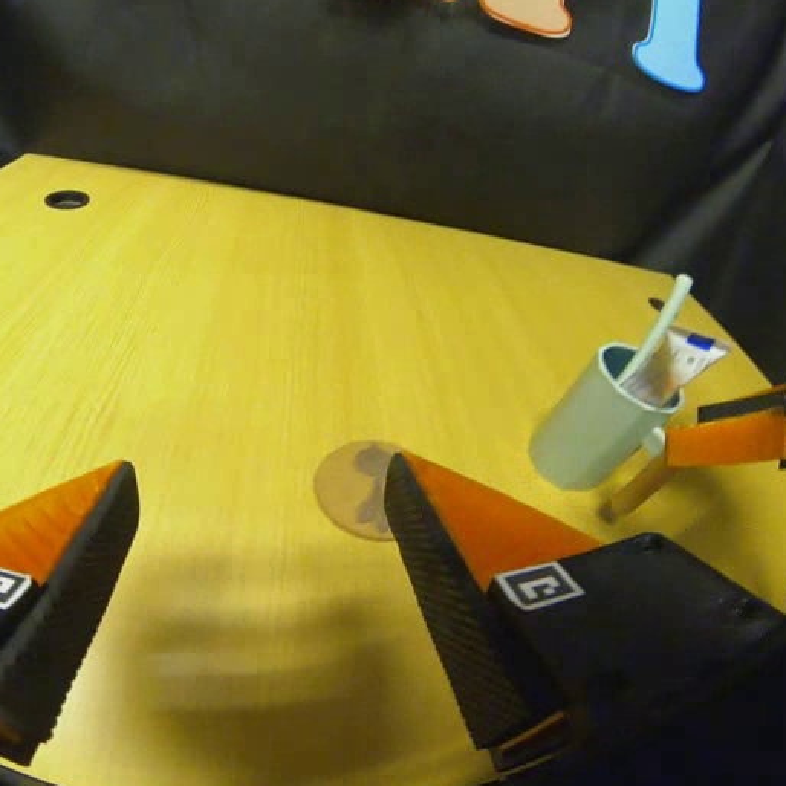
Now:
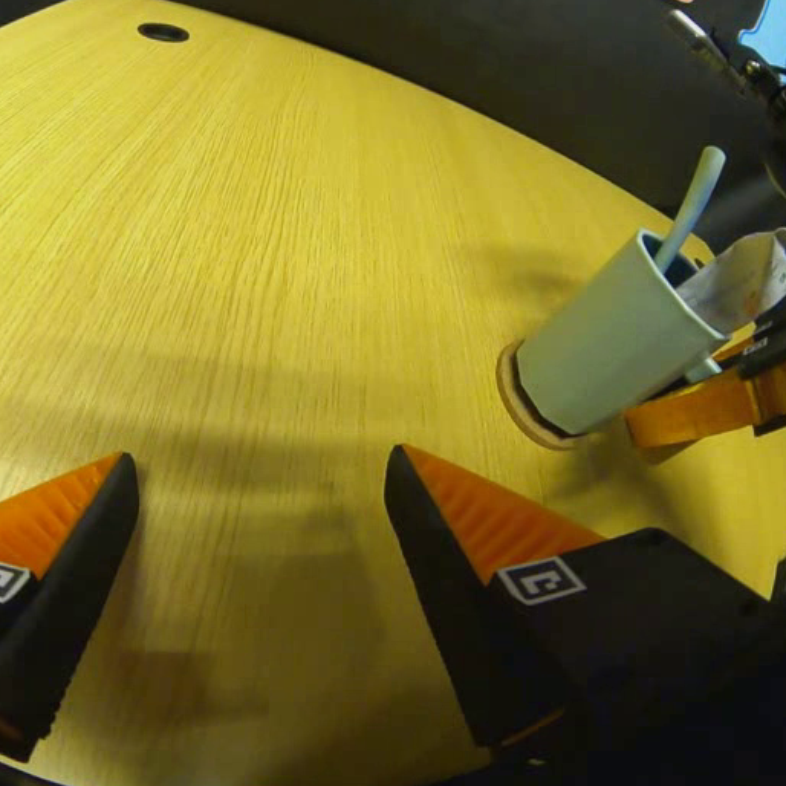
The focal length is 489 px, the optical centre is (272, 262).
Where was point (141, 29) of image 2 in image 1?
[48, 200]
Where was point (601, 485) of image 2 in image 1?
hidden
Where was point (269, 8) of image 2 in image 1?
[164, 154]
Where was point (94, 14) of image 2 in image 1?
[12, 187]
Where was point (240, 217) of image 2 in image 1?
[91, 362]
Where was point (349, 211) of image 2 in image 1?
[194, 344]
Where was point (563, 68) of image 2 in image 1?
[452, 147]
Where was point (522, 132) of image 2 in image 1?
[430, 219]
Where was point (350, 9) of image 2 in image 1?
[233, 142]
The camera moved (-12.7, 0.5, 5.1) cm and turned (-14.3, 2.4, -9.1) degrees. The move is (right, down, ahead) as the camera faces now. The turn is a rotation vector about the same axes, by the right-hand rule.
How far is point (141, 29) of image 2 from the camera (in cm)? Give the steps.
Same point in image 1: (48, 200)
Lens distortion: too large to triangulate
Estimated depth ≈ 42.8 cm
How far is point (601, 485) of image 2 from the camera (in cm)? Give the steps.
Same point in image 1: hidden, so can't triangulate
Estimated depth ≈ 21.3 cm
